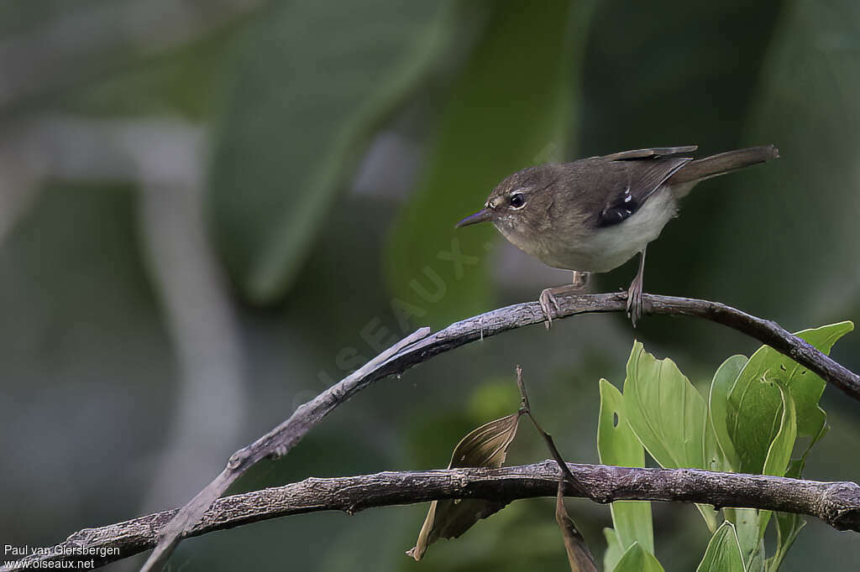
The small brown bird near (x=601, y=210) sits 52.9 centimeters from the camera.
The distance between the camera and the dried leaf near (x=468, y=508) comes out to 42.4 centimeters.
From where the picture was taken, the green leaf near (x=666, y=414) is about 42.7 centimeters away.
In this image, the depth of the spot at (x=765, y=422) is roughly 42.3 centimeters.
